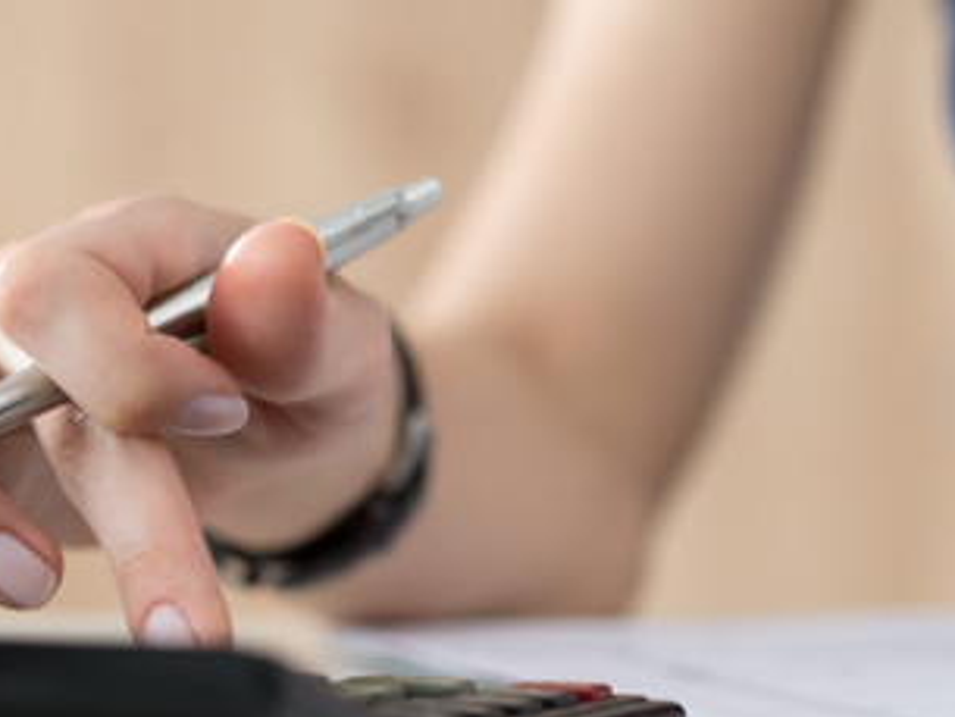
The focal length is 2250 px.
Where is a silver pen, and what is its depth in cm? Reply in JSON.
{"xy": [164, 314], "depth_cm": 40.4}
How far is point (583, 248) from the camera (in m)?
0.775
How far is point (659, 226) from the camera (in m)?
0.787
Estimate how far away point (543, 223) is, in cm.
77.3
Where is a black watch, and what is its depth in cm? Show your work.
Pixel: (355, 521)
Opposite edges: (273, 587), (427, 424)
Apparent size = √((427 − 273)² + (587 − 424)²) = 224 px
True size ≈ 6.0 cm
Depth = focal length × true size ÷ apparent size = 2250 × 6.0 ÷ 224 = 60.3 cm
